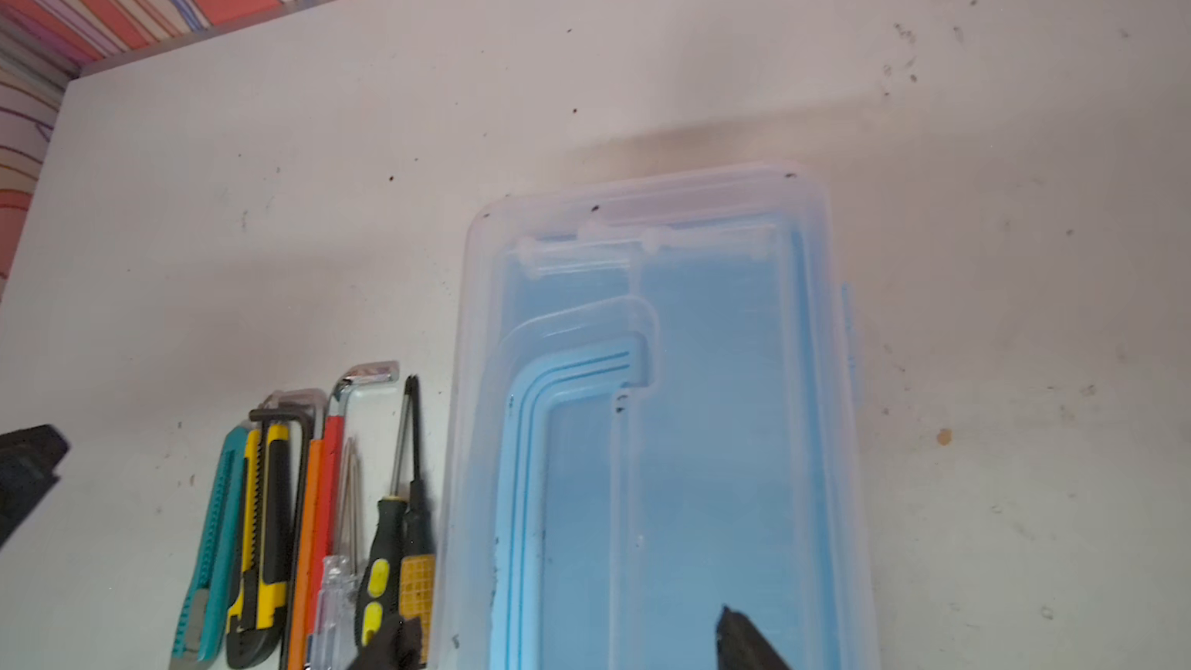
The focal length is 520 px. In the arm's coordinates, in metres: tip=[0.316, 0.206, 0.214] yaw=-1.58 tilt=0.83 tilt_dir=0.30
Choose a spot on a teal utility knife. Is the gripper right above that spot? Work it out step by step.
Teal utility knife: at (206, 604)
Where the gripper would land: (669, 564)
Error right in the picture ≈ -0.304 m
Error up in the picture ≈ -0.027 m
Picture right, in the arm's axes = (cos(yaw), sin(yaw)) = (cos(-1.58), sin(-1.58)) = (-0.009, -1.000)
Picture up, in the arm's axes = (-sin(yaw), cos(yaw)) = (1.000, -0.009)
Move = error right × picture right + error up × picture up = -0.304 × (-0.009, -1.000) + (-0.027) × (1.000, -0.009) = (-0.024, 0.304) m
Target = tip + move = (0.316, 0.206) + (-0.024, 0.304) = (0.292, 0.510) m
Distance to move = √((-0.024)² + 0.304²) = 0.305 m
Lined up (within 0.02 m)? 0.305 ≥ 0.02, so no
